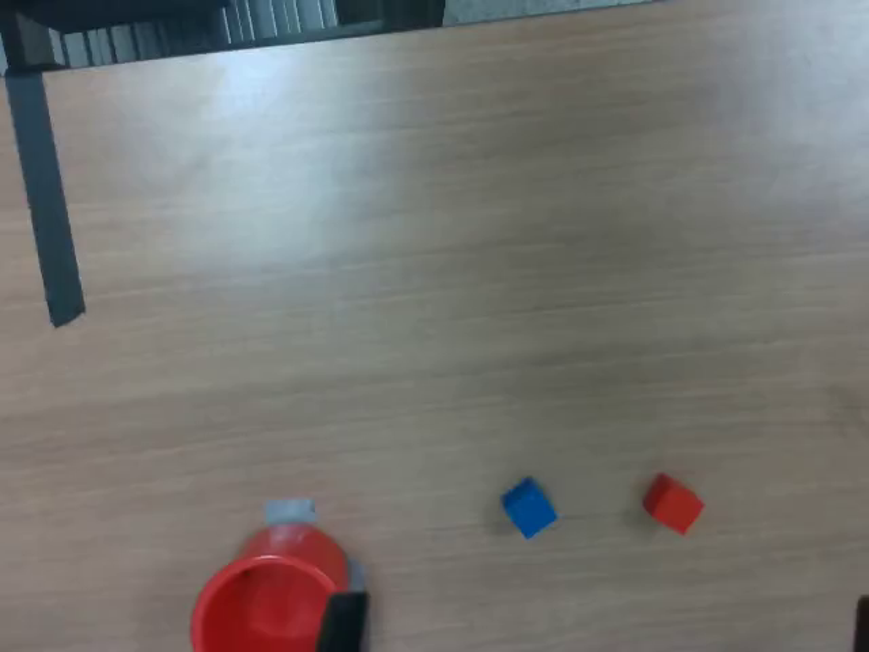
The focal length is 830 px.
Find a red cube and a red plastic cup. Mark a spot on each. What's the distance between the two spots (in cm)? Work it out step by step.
Red cube: pixel (674, 505), depth ≈ 53.9 cm
Red plastic cup: pixel (264, 603), depth ≈ 56.3 cm
Difference in the image plane ≈ 27.8 cm
Depth difference = 56.3 − 53.9 = 2.4 cm
Distance = √(difference in the image plane² + depth difference²) = √(27.8² + 2.4²) = 27.9 cm
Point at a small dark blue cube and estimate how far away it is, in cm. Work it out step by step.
Pixel: (526, 503)
Edges: (515, 488), (542, 527)
Size in the image = √((542 − 515)² + (527 − 488)²) = 47 px
True size ≈ 3.0 cm
Depth = focal length × true size / size in the image = 830 × 3.0 / 47 = 53.0 cm
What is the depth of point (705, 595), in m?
0.58
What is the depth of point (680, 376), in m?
0.55
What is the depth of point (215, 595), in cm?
49.5
